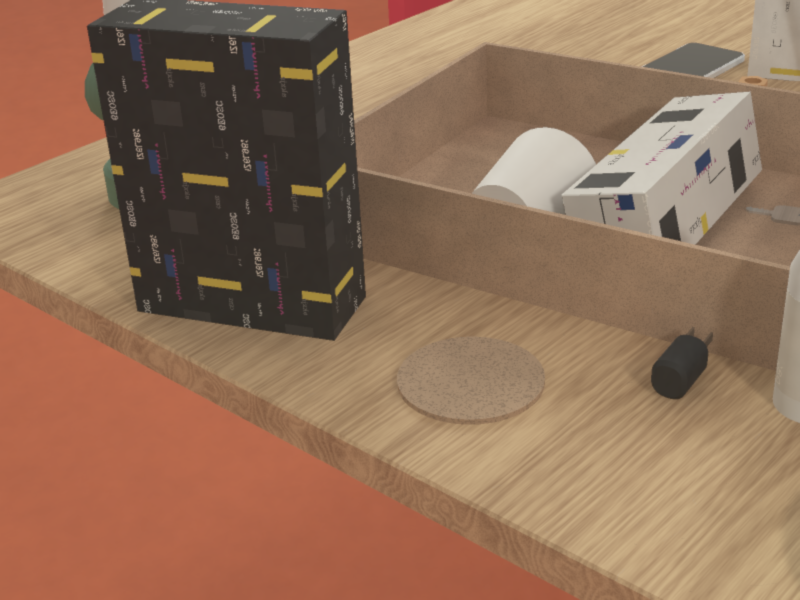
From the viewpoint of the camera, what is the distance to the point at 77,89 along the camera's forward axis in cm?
365.9

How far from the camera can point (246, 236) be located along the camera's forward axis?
83.1 centimetres

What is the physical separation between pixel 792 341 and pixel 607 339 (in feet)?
0.470

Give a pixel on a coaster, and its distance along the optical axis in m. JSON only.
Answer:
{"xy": [471, 380], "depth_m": 0.795}

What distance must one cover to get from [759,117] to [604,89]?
0.469 ft

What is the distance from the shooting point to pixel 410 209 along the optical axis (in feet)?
2.971

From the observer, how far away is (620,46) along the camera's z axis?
1.356m

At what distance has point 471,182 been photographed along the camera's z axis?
1060 mm

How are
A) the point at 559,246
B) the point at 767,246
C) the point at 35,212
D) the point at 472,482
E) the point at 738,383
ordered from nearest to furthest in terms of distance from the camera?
the point at 472,482 < the point at 738,383 < the point at 559,246 < the point at 767,246 < the point at 35,212

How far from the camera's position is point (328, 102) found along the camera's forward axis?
30.85 inches

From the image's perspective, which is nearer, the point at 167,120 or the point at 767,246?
the point at 167,120

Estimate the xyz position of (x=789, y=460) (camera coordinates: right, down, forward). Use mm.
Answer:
(228, 94, 716)

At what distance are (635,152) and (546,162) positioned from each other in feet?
0.233

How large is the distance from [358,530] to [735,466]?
1.235m

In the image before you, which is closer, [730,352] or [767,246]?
[730,352]

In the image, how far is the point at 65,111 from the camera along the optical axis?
3505 millimetres

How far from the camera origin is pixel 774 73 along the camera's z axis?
1245mm

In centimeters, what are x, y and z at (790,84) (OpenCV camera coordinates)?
(39.4, -21.8, 123.4)
